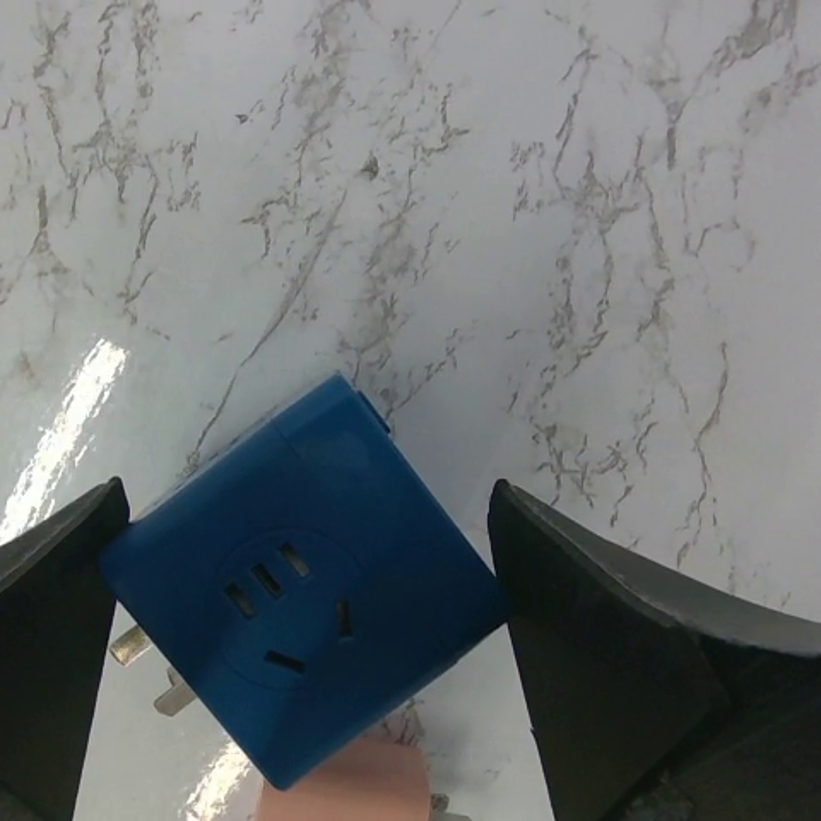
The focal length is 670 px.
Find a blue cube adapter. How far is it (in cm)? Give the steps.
Position in the image: (307, 584)
Edge pixels: (183, 675), (428, 492)
Size in pixels = √((428 − 183)² + (675 − 492)²) = 306 px
True size ≈ 5.9 cm
Depth = focal length × true size / size in pixels = 670 × 5.9 / 306 = 12.9 cm
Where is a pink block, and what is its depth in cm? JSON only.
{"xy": [348, 792], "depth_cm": 17.5}
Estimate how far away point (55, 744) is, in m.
0.107
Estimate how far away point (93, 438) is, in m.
0.184
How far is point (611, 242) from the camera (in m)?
0.180
